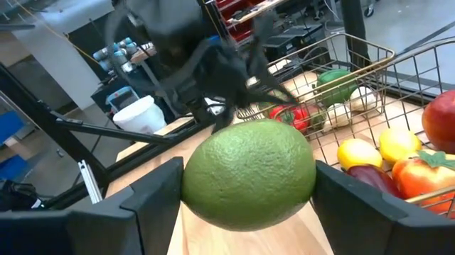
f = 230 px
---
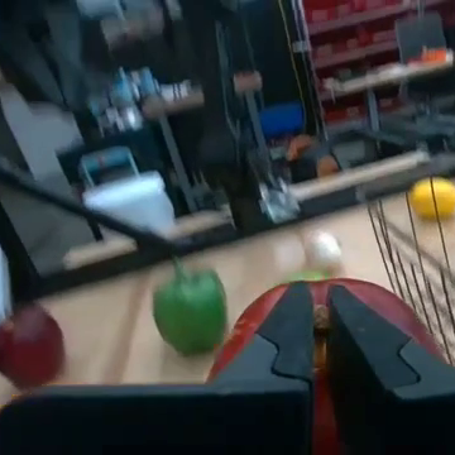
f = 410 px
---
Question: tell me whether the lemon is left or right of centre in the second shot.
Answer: right

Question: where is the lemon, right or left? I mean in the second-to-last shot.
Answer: right

